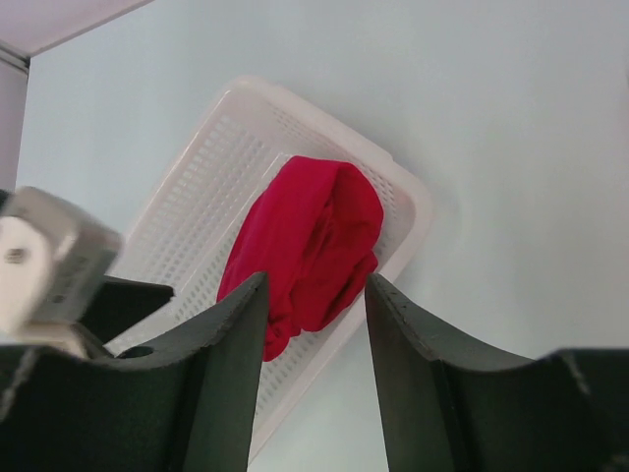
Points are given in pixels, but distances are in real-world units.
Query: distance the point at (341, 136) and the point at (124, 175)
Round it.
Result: 0.41 m
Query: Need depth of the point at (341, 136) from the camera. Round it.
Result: 0.34 m
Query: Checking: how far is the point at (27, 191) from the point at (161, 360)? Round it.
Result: 0.12 m
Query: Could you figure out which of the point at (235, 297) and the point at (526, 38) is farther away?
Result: the point at (526, 38)
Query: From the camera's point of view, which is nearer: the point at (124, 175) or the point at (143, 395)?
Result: the point at (143, 395)
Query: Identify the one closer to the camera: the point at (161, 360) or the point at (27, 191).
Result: the point at (161, 360)
